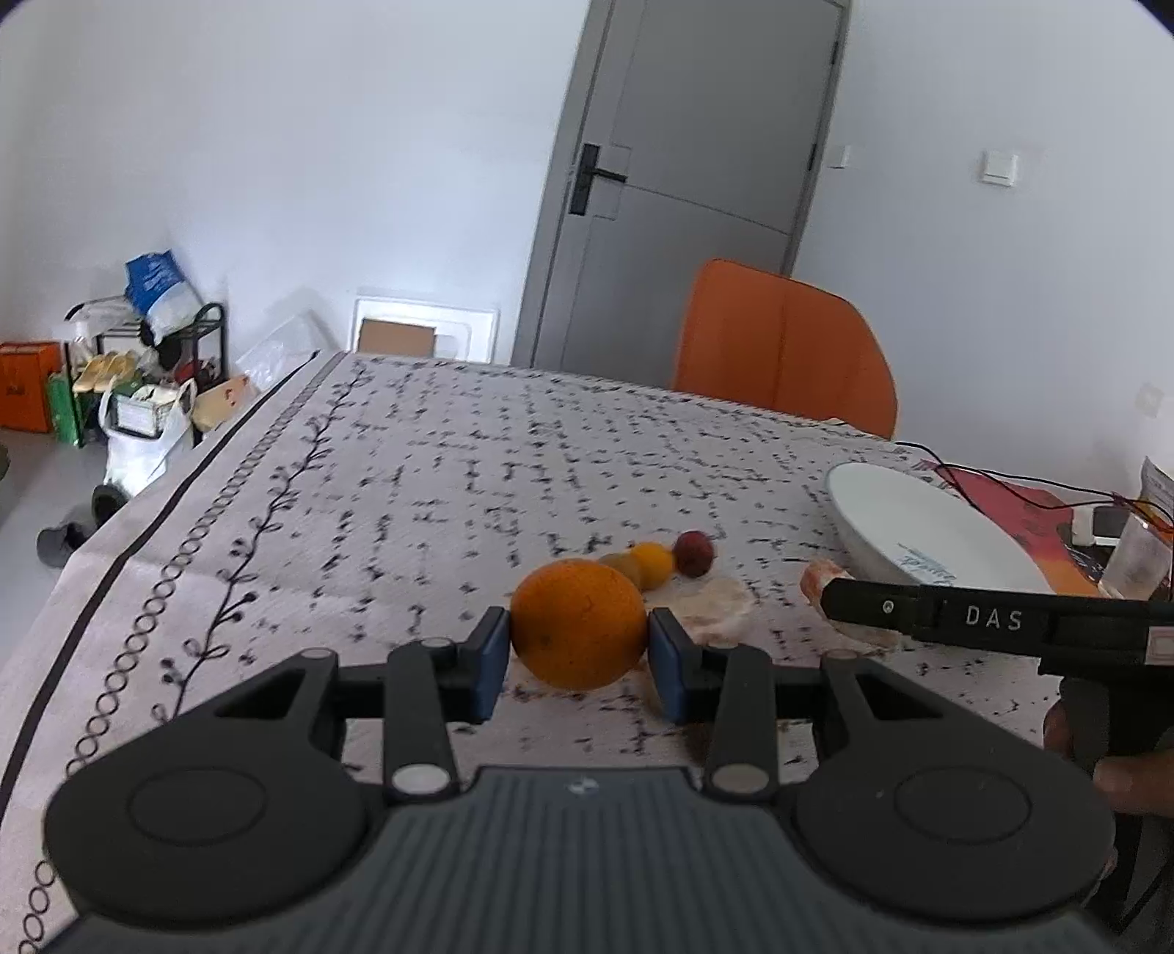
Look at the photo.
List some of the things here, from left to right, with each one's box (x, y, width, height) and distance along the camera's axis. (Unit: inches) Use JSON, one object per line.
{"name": "black metal rack", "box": [95, 302, 132, 82], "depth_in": 55.9}
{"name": "white plastic bag", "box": [98, 380, 98, 117], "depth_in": 46.0}
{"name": "blue plastic bag", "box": [125, 250, 78, 94], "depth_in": 47.5}
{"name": "white plastic bag", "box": [235, 312, 103, 81], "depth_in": 54.7}
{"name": "gray door", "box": [533, 0, 310, 386], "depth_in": 56.6}
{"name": "orange chair", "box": [673, 260, 224, 178], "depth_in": 32.3}
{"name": "brown round fruit", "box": [673, 531, 42, 47], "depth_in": 11.1}
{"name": "white bowl", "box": [826, 463, 227, 131], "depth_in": 15.1}
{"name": "white light switch", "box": [828, 145, 24, 24], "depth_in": 54.4}

